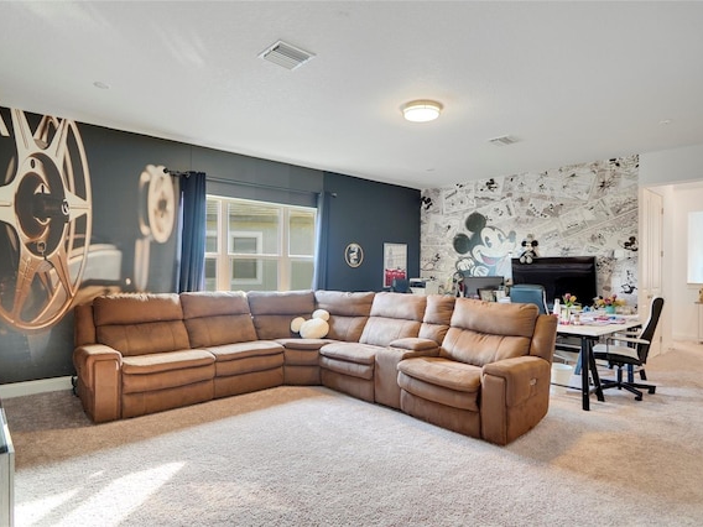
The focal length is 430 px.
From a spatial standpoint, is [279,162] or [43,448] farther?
[279,162]

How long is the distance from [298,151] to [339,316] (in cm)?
213

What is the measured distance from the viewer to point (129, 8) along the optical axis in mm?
2420

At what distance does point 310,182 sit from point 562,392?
13.8 ft

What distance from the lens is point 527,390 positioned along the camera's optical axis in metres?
3.05

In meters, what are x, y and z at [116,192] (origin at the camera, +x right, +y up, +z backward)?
(-2.49, 0.76, -4.62)

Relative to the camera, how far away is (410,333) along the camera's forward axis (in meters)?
4.24

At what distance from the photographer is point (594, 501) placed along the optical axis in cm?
223

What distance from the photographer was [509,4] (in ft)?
7.54

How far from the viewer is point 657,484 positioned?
2410mm

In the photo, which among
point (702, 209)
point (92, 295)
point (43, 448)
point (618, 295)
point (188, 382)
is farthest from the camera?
point (702, 209)

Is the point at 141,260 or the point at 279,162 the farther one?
the point at 279,162

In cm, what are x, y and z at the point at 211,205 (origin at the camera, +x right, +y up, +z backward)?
(-179, 73, -552)

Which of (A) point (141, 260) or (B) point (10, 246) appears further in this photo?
(A) point (141, 260)

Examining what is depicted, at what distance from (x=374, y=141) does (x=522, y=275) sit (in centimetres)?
312

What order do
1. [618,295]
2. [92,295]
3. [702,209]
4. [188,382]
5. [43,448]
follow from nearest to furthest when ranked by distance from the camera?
[43,448], [188,382], [92,295], [618,295], [702,209]

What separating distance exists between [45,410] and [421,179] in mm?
5696

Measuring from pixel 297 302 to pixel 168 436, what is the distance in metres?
2.27

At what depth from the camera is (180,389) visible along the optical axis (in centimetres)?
374

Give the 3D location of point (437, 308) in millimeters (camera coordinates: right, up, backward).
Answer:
(839, -440, -4175)

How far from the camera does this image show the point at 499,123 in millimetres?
4244

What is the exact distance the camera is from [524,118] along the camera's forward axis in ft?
13.4

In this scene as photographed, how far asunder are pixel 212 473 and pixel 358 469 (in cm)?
86
